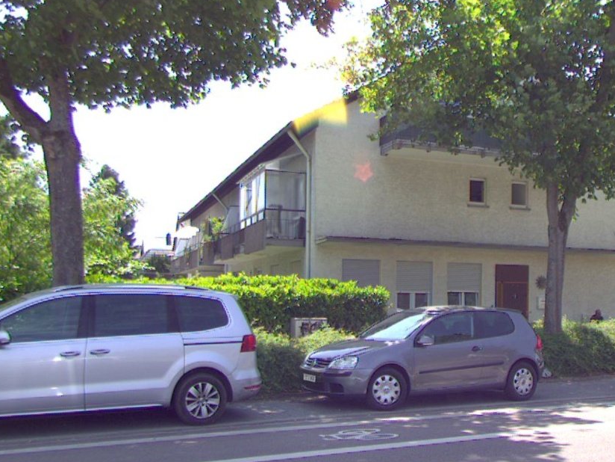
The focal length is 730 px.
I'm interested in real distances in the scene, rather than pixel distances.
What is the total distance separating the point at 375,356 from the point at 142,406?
3329mm

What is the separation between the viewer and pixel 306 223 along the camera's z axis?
22.8m

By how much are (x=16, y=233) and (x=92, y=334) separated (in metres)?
8.26

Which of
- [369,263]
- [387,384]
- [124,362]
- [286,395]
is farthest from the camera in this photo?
[369,263]

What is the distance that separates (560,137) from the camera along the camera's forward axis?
1513 cm

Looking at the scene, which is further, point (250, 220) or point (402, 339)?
point (250, 220)

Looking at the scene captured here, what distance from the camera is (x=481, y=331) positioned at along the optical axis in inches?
451

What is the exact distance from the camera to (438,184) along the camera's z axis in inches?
932

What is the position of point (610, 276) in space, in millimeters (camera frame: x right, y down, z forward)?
(10900, 1542, 25380)

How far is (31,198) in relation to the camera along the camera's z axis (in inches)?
680

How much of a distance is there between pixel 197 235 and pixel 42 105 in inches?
999

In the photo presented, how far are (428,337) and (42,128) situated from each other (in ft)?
22.0

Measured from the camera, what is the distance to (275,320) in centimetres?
1684

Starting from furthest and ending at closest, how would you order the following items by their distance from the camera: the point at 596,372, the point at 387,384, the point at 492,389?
the point at 596,372 → the point at 492,389 → the point at 387,384

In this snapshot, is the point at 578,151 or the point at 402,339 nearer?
the point at 402,339

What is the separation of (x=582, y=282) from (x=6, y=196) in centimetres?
1861

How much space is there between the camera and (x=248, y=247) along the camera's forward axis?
1065 inches

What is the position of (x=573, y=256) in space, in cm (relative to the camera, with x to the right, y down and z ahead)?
(932, 82, 2496)

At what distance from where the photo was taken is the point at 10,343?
8586mm

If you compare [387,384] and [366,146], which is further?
[366,146]

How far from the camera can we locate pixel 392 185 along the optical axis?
23246 millimetres

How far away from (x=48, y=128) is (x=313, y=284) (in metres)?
7.38

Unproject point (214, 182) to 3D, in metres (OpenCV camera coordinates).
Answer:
(-4.30, -2.13, 35.77)
